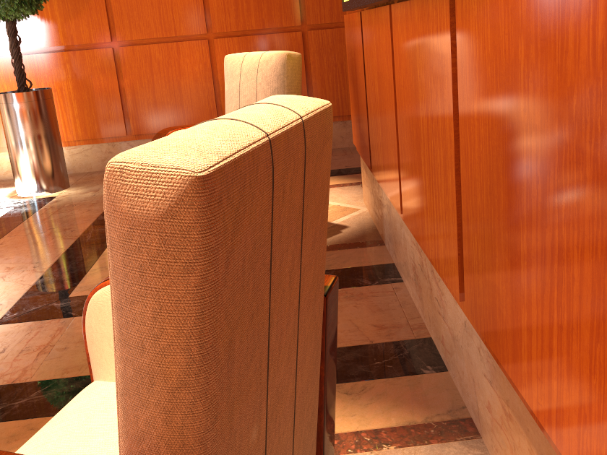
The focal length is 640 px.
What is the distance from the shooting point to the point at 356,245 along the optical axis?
320 cm

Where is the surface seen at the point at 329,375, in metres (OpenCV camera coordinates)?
(0.05, 0.30, 1.33)

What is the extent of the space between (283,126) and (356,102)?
8.69 feet

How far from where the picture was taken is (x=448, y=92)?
149cm

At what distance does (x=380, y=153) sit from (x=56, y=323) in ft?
4.94

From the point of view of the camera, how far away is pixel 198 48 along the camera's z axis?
17.7ft

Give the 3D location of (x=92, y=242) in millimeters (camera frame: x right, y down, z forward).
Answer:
(-1191, 81, 3668)

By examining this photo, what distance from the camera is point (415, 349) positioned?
2.16 metres

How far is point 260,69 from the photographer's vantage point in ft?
11.0

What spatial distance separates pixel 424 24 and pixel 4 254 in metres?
2.85

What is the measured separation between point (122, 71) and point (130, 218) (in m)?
5.12

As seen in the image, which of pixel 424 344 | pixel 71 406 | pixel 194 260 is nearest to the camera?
pixel 194 260

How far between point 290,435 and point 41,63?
5.10 metres

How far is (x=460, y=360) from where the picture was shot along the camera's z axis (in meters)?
1.83

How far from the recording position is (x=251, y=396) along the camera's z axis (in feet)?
2.82

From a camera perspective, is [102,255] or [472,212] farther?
[102,255]

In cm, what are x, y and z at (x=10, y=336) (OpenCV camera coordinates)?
(-114, 42, 257)

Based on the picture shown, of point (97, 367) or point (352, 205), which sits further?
point (352, 205)

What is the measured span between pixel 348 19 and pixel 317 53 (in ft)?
6.79

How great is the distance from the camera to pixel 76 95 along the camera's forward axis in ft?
17.9

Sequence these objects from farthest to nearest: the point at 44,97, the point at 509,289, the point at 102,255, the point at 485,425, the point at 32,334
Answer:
1. the point at 44,97
2. the point at 102,255
3. the point at 32,334
4. the point at 485,425
5. the point at 509,289

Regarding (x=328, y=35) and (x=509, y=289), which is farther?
(x=328, y=35)

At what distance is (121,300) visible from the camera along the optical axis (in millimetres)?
696
